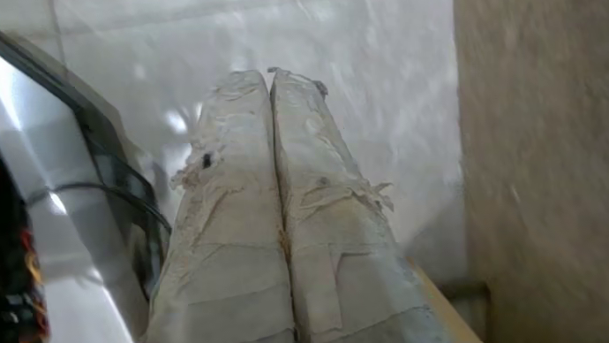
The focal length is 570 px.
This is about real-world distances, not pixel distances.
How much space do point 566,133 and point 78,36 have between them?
0.601 m

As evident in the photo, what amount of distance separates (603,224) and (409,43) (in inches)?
13.33

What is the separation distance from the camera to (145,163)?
31.46 inches

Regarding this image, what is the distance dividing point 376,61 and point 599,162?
1.042 feet

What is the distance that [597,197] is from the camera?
629 millimetres

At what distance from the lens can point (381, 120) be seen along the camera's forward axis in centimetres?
85.1

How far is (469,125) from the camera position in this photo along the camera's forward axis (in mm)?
857

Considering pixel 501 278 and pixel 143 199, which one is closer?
pixel 143 199

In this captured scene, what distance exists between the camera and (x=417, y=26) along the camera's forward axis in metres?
0.820

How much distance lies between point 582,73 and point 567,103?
0.041 metres

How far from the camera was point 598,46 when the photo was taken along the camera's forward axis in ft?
1.873

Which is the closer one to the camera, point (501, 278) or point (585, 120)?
point (585, 120)

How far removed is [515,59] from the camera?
0.713m

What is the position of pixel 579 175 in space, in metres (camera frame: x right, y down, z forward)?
(0.285, 0.002, 0.649)

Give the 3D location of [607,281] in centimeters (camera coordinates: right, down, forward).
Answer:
(30.5, 11.0, 64.4)

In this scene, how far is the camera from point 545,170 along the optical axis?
2.324 feet

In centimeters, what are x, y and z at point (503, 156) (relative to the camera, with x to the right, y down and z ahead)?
(25.4, -2.2, 78.8)

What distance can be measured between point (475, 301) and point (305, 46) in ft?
1.557

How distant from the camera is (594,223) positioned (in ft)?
2.109

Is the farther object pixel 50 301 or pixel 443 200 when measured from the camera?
pixel 443 200

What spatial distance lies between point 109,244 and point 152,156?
19.7 centimetres
